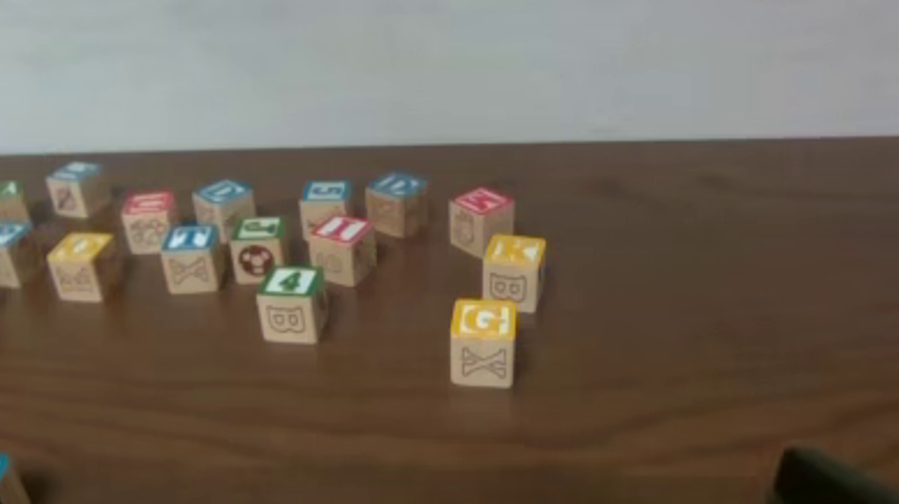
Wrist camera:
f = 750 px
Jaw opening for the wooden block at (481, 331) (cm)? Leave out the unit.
3.0

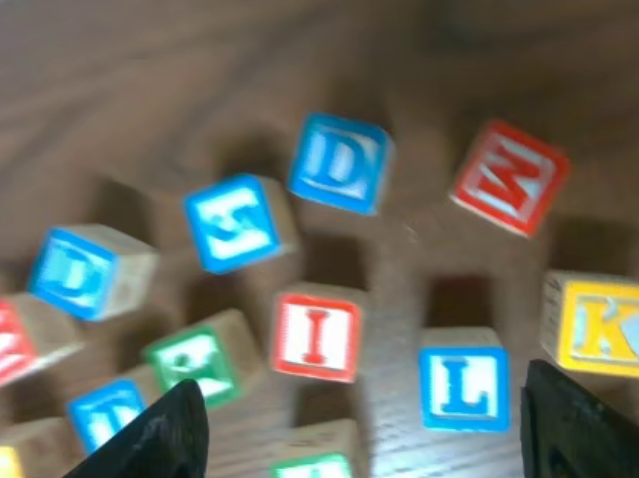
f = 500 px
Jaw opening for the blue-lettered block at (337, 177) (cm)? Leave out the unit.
3.3

